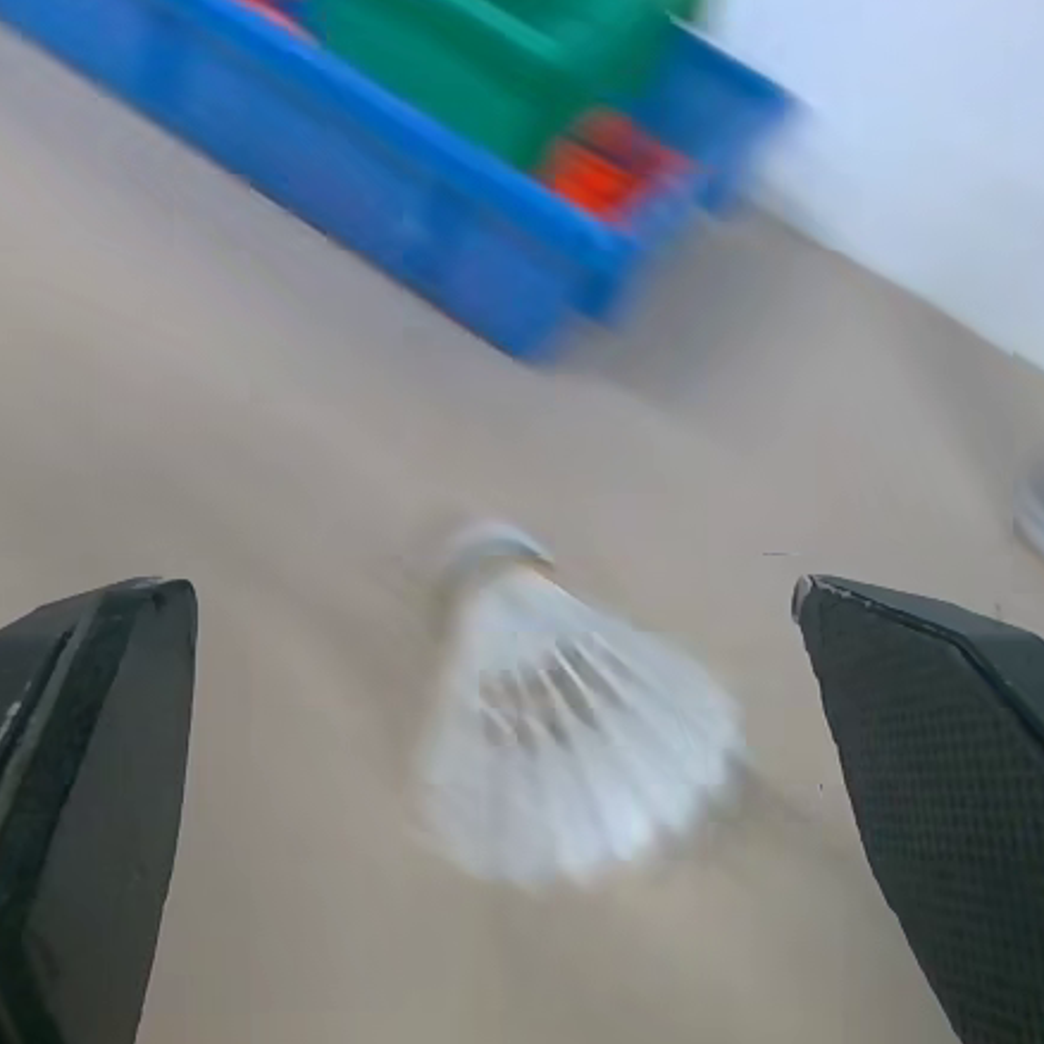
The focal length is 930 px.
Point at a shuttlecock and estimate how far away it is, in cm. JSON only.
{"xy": [580, 744], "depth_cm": 21.8}
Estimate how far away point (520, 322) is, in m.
0.325
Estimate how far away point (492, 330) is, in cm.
33.4
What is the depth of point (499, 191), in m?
0.297
